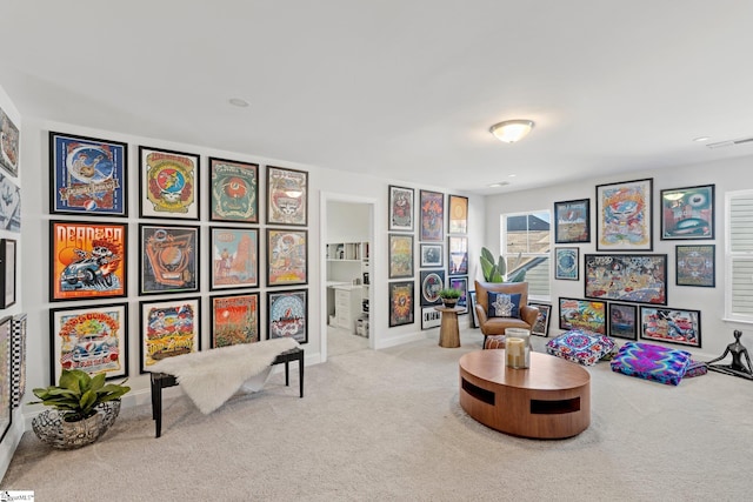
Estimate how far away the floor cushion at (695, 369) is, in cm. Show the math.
Edges: (686, 369), (707, 369)
Real span ≈ 23.2 cm
Span in the image = 707 − 686 = 21 px
Focal length ≈ 350 px
Distance = focal length × real span / span in the image = 350 × 23.2 / 21 = 386.7 cm
